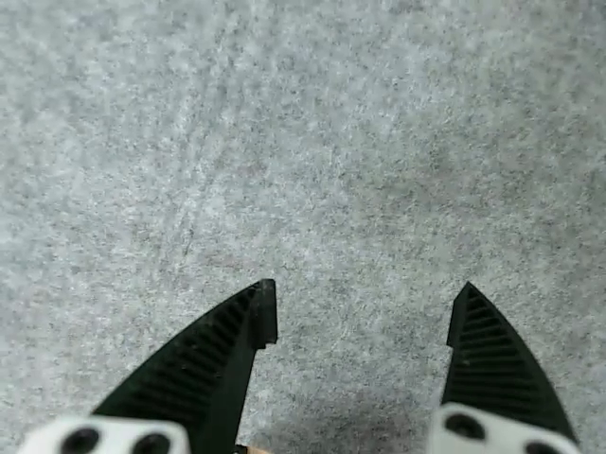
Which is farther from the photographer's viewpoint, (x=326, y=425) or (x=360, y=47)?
(x=326, y=425)

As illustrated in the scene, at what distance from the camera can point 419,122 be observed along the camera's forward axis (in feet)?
0.545

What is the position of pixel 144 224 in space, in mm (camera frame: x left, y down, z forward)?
(61, 1, 180)

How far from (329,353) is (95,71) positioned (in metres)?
0.154

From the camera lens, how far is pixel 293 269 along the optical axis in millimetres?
188

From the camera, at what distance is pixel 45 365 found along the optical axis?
20.5cm

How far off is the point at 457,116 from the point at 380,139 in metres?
0.030

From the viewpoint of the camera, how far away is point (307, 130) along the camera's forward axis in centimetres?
16.7

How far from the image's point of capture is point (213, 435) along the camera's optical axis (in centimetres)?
8.3

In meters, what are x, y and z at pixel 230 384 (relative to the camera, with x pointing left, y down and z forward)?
(0.014, 0.036, 0.097)

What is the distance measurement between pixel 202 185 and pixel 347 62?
73mm

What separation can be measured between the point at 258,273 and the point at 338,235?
0.127 feet

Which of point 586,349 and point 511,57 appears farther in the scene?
point 586,349

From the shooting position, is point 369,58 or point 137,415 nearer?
point 137,415

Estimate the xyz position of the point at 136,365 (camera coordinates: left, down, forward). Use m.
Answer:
(0.073, 0.068, 0.205)

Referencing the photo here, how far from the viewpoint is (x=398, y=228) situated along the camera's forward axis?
0.182 meters

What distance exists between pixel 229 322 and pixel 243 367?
0.039 feet

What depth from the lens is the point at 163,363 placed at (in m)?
0.093

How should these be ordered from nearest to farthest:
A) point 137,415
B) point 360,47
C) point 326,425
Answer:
point 137,415 → point 360,47 → point 326,425

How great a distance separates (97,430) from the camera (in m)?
0.072

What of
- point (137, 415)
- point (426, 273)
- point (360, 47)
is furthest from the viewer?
point (426, 273)

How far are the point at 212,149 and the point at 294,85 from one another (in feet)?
0.132

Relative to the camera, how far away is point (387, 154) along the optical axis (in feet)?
0.560
